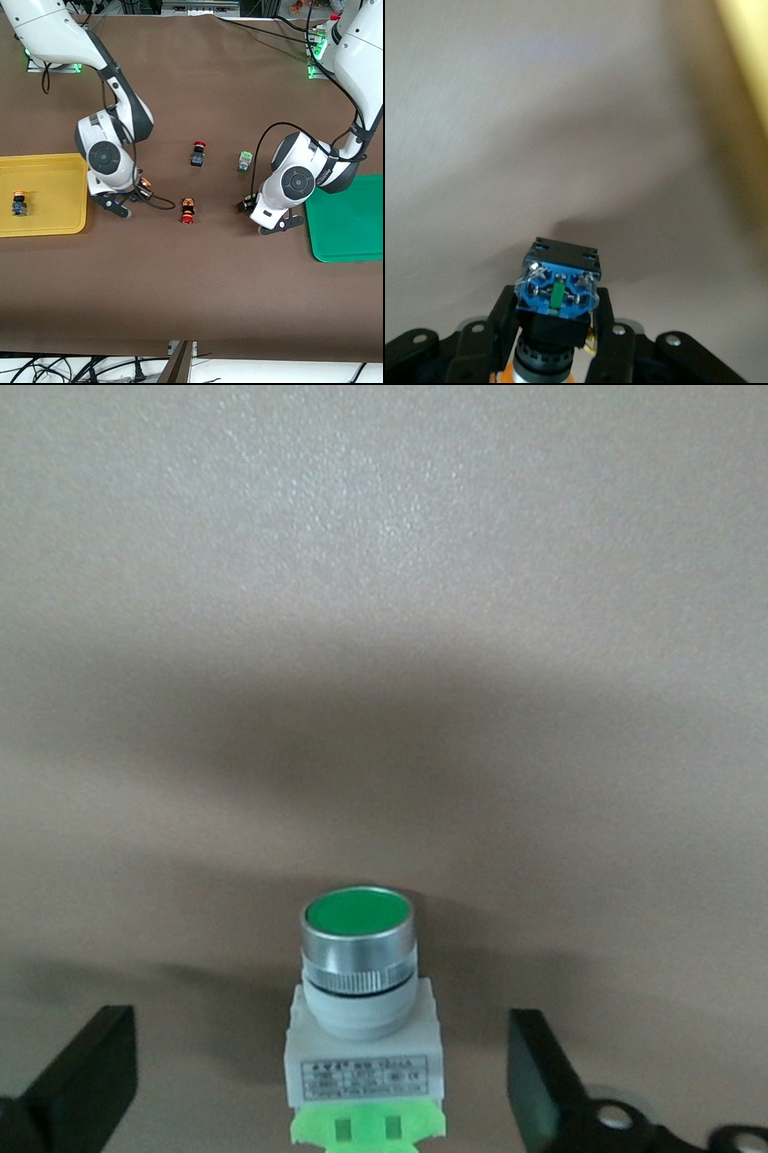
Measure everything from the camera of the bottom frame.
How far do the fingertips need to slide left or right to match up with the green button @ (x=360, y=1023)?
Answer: right by 0.9 centimetres
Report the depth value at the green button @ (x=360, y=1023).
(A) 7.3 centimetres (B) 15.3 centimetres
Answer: B
